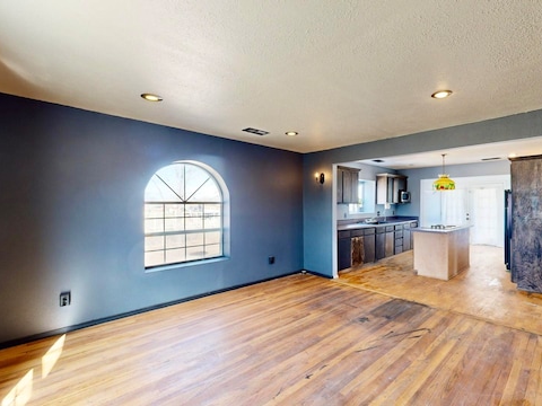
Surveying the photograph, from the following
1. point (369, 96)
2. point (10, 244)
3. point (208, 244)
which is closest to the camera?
point (369, 96)

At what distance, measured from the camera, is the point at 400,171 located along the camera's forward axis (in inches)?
336

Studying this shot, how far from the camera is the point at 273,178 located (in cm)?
513

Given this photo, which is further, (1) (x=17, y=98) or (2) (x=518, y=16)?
(1) (x=17, y=98)

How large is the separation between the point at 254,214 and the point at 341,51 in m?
3.33

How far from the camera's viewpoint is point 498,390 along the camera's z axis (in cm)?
189

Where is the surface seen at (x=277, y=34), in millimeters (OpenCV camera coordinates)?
(50, -993, 1694)

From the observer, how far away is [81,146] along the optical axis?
339cm

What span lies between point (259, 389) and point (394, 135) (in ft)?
11.6

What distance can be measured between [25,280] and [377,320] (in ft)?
12.0

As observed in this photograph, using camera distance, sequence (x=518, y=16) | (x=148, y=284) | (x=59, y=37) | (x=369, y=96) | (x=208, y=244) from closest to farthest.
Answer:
(x=518, y=16) → (x=59, y=37) → (x=369, y=96) → (x=148, y=284) → (x=208, y=244)

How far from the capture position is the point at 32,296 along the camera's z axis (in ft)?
10.3

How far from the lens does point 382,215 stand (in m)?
8.16

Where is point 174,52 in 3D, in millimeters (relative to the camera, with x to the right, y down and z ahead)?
(-618, -997, 1991)

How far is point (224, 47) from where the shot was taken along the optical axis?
189 centimetres

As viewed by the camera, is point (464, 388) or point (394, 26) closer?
point (394, 26)

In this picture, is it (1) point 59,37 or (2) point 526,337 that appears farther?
(2) point 526,337

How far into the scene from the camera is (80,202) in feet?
11.1

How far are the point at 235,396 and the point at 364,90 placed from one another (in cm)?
263

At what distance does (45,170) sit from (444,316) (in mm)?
4648

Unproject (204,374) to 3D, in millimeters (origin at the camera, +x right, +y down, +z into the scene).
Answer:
(-503, 1371, 2369)

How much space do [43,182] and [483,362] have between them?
14.6 feet

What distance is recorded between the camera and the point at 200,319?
3.45 meters
